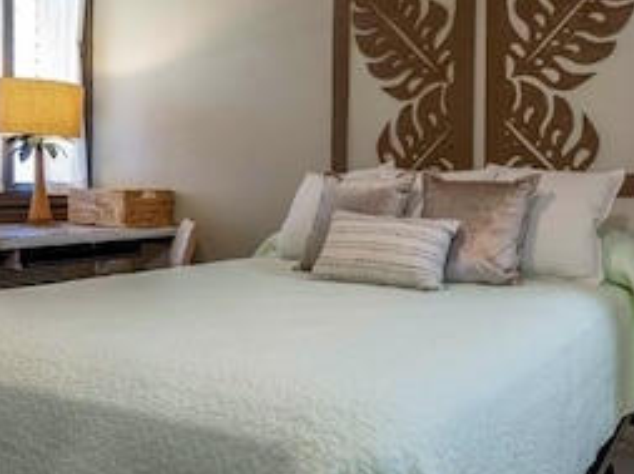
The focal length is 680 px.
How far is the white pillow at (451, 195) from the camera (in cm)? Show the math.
Opposite edges: (414, 191), (505, 206)
Real size ≈ 33.6 cm
Size in pixels = √((505 − 414)² + (206 − 191)²) = 92 px
Depth = focal length × real size / size in pixels = 680 × 33.6 / 92 = 248.3 cm
